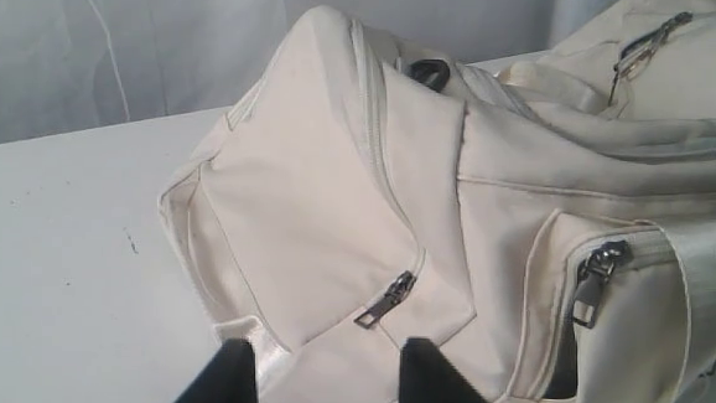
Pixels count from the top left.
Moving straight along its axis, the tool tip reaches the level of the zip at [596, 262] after 4.4 inches.
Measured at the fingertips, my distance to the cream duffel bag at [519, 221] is 6.2 inches.
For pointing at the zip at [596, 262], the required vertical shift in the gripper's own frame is down.
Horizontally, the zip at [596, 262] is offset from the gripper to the right.
